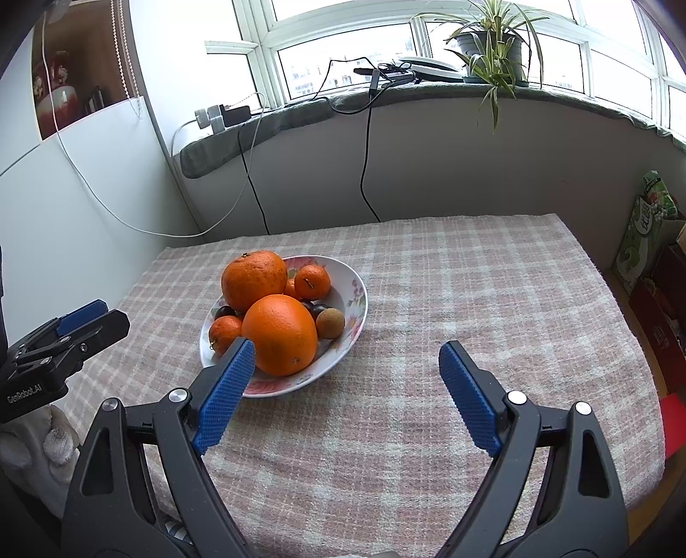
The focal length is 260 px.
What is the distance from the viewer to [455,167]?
42.2cm

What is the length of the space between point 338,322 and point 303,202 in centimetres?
36.2

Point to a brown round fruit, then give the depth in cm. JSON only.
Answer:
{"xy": [330, 322], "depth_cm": 21.7}

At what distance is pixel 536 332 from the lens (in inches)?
7.62

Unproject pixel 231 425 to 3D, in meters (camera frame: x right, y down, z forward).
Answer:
(-0.100, 0.136, 0.189)

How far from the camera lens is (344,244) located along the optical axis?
1.217ft

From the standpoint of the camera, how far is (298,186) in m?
0.503

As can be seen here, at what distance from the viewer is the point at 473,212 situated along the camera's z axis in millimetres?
466

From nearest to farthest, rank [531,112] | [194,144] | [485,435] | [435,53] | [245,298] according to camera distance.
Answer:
[485,435], [245,298], [531,112], [194,144], [435,53]

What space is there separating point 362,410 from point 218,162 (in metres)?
0.560

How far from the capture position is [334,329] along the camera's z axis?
21.7 centimetres

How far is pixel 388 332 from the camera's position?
241 mm

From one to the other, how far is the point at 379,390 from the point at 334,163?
0.399 m

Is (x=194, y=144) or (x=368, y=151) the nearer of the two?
(x=368, y=151)

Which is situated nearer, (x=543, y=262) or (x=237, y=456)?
(x=237, y=456)

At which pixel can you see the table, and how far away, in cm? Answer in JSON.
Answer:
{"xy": [492, 300], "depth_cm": 23.7}

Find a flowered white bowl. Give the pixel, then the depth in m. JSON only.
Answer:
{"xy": [355, 292], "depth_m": 0.252}

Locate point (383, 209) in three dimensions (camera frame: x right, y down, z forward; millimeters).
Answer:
(74, -119, 498)

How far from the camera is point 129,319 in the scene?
1.158ft

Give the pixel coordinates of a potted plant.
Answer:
[492, 43]

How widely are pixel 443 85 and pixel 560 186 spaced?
31.2 cm
